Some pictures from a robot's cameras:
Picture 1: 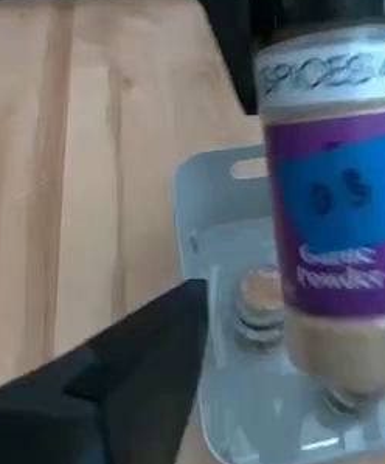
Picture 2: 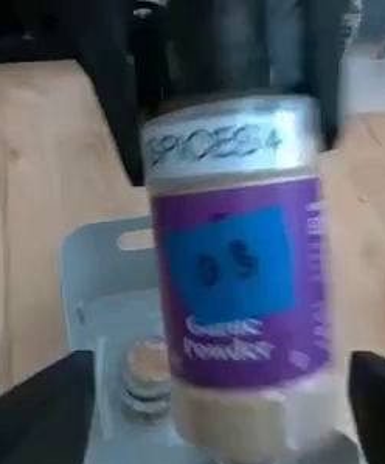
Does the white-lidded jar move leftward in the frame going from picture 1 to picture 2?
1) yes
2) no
1) yes
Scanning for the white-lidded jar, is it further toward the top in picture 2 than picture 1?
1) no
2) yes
1) no
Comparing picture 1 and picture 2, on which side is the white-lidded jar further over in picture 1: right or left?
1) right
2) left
1) right
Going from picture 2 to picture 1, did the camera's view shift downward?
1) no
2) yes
2) yes
